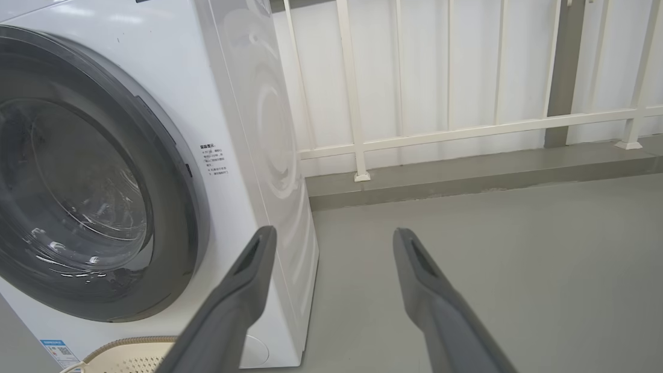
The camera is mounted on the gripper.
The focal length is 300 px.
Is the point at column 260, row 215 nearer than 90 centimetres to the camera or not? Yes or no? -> yes
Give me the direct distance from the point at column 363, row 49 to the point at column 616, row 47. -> about 92.8 centimetres
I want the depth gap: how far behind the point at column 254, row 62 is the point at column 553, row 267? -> about 23.3 centimetres
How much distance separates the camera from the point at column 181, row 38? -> about 35.5 centimetres
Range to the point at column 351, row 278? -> about 84.2 centimetres
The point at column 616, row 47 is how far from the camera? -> about 105.6 centimetres
